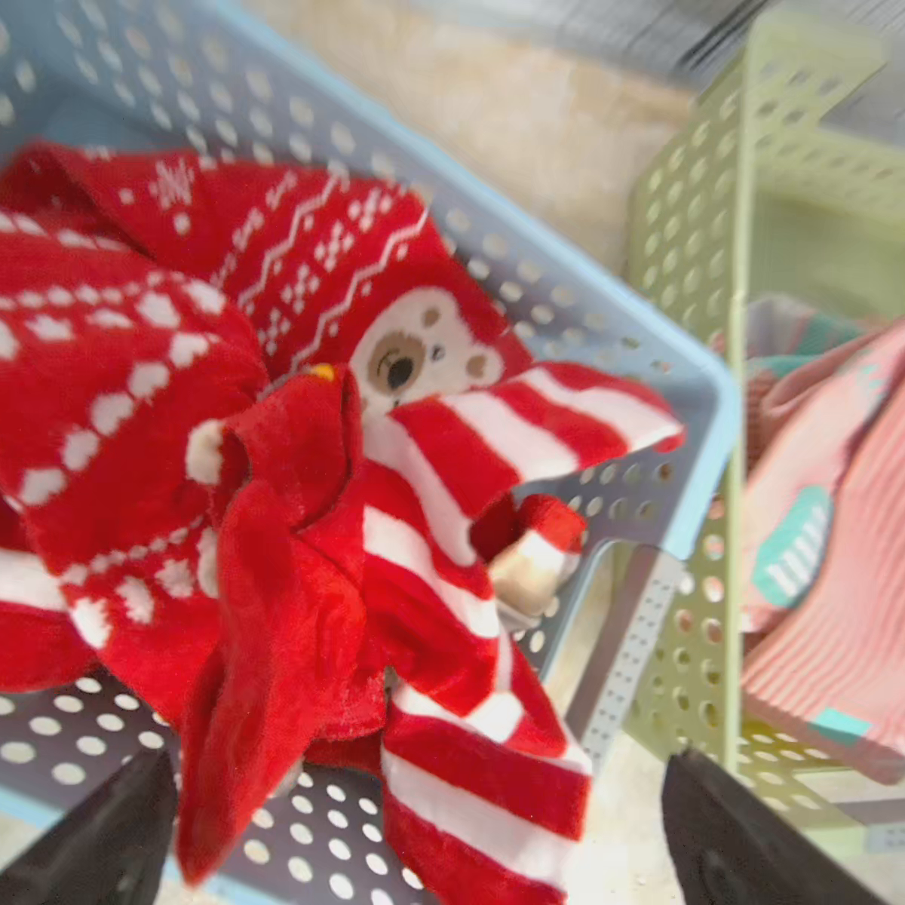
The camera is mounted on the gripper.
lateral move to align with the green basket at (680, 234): 121 mm to the right
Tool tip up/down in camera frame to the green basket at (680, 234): up
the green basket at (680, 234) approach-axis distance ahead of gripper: 180 mm
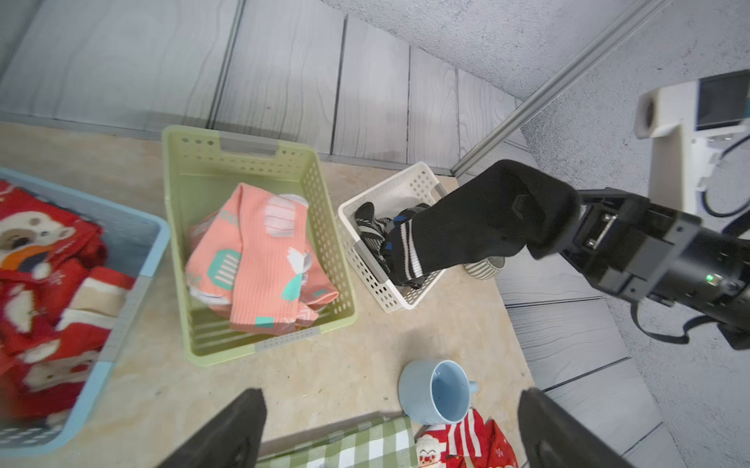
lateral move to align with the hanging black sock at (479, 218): 90 mm to the right
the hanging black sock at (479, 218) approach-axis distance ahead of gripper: 171 mm
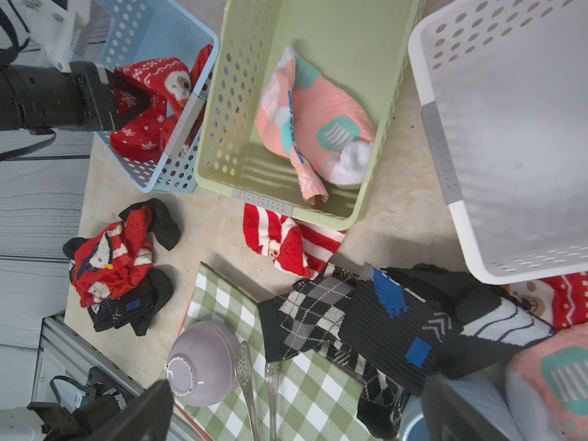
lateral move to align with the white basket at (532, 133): 218 mm to the right
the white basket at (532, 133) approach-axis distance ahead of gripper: 198 mm
